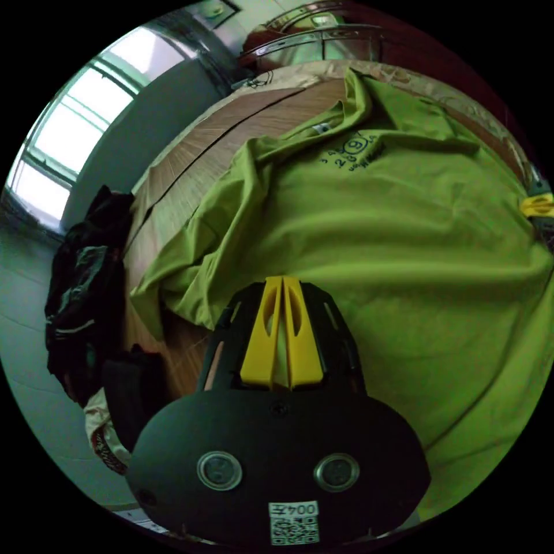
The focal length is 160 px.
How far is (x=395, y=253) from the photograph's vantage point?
0.571 ft

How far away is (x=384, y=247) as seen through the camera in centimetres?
18.2

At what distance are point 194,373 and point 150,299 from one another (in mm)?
167

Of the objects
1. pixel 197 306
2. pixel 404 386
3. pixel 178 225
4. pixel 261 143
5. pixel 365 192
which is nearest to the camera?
pixel 404 386

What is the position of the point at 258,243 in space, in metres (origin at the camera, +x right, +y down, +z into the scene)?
(-0.035, -0.064, 0.264)

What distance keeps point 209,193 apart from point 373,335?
0.431 m

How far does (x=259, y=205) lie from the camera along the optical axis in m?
0.278

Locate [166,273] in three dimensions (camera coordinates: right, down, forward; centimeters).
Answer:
(-21.7, -1.7, 26.6)

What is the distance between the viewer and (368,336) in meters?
0.173

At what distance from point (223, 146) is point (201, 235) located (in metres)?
0.401

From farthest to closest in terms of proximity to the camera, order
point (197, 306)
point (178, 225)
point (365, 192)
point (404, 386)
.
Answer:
point (178, 225), point (197, 306), point (365, 192), point (404, 386)

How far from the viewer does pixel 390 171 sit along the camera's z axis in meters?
0.195

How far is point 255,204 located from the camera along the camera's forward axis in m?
0.271

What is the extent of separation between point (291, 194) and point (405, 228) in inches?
7.58

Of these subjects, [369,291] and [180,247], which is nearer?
[369,291]

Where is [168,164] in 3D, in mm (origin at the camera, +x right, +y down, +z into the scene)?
(-649, -688, 661)

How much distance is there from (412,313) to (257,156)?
1.333 ft

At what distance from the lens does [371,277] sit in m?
0.180

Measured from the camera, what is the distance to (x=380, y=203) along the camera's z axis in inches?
7.67

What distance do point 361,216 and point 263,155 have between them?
254 mm

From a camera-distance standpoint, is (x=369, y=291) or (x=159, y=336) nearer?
(x=369, y=291)

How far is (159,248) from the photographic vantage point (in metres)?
0.404

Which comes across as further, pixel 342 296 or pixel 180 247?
pixel 180 247
